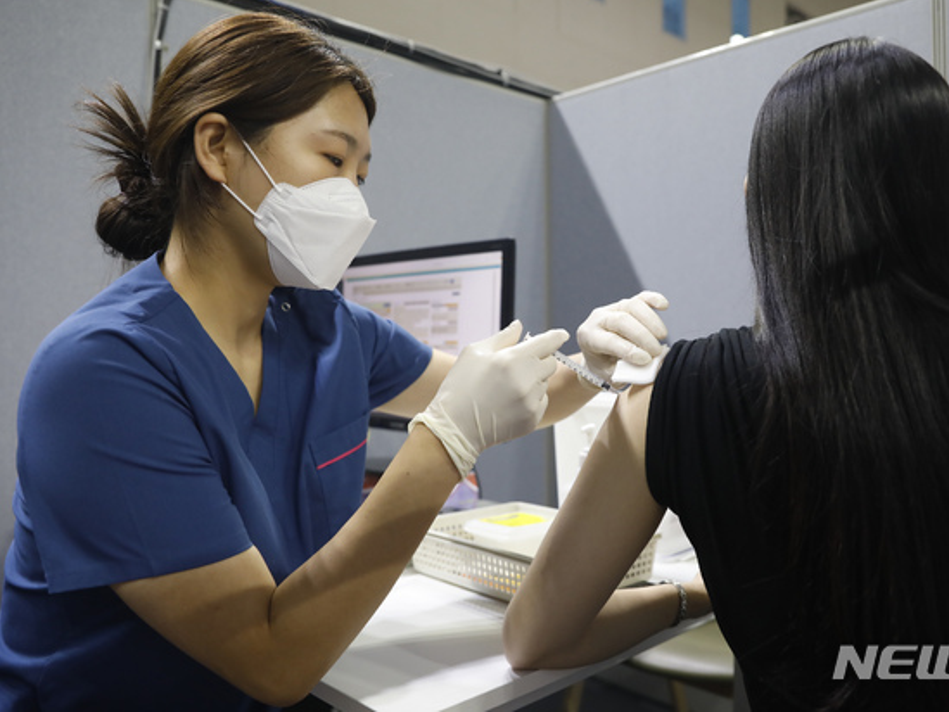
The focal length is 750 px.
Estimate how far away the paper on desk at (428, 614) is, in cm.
103.7
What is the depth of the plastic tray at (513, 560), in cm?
112.0
